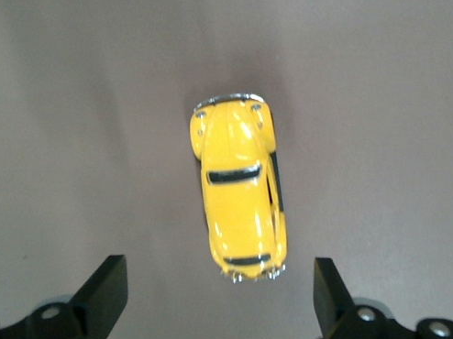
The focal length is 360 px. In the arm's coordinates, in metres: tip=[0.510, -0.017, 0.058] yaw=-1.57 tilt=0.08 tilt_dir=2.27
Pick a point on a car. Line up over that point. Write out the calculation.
Car: pixel (237, 197)
Where the gripper would land: (229, 239)
Offset right in the image: about 0.004 m
Offset up in the image: about 0.024 m
Image right, in the arm's axes = (cos(yaw), sin(yaw)) = (cos(-1.57), sin(-1.57)) = (0.001, -1.000)
Image up, in the arm's axes = (-sin(yaw), cos(yaw)) = (1.000, 0.001)
Move = offset right * image right + offset up * image up = 0.004 * (0.001, -1.000) + 0.024 * (1.000, 0.001) = (0.024, -0.004) m
Goal = tip + move = (0.510, -0.017) + (0.024, -0.004) = (0.534, -0.021) m
Distance to move = sqrt(0.024^2 + (-0.004)^2) = 0.024 m
Lined up already (within 0.02 m)? 0.024 >= 0.02, so no
